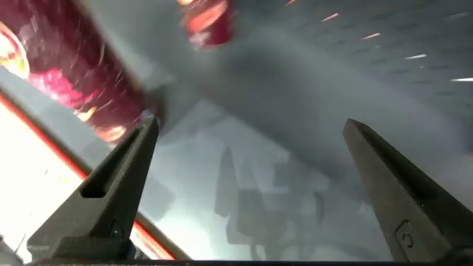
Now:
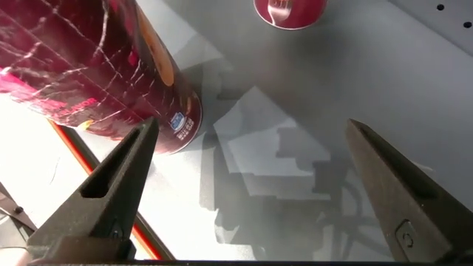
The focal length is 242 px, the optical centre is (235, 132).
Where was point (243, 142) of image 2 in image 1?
[197, 135]
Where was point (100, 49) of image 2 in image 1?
[97, 65]
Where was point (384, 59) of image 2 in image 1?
[289, 67]
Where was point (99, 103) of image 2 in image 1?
[98, 97]
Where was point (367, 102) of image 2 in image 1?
[281, 96]
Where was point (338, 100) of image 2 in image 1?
[261, 98]
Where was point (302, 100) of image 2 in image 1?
[236, 101]
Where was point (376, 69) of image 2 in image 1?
[284, 74]
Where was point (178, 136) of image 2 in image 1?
hidden
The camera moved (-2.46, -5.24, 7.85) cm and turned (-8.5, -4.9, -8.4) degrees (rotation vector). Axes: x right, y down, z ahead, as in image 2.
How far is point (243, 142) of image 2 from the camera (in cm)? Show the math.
Match in image 1: (197, 135)
Lens distortion: small
Without the rotation = (197, 135) rotated by (8.5, 4.9, 8.4) degrees = (220, 95)
Disparity in y = 95 - 142 = -47 px
Pixels from centre = 95 - 132 = -37 px
Depth = (focal length * move down - pixels from centre * move ahead) / disparity = (242 * (-5.24) - (-37) * 7.85) / (-47) = (-1268.08 - (-290.45)) / (-47) = -977.63 / (-47) = 20.8 cm
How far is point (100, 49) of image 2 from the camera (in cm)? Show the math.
Match in image 1: (97, 65)
Lens distortion: small
Without the rotation = (97, 65) rotated by (8.5, 4.9, 8.4) degrees = (130, 10)
Disparity in y = 10 - 49 = -39 px
Pixels from centre = 10 - 132 = -122 px
Depth = (focal length * move down - pixels from centre * move ahead) / disparity = (242 * (-5.24) - (-122) * 7.85) / (-39) = (-1268.08 - (-957.7)) / (-39) = -310.38 / (-39) = 8.0 cm
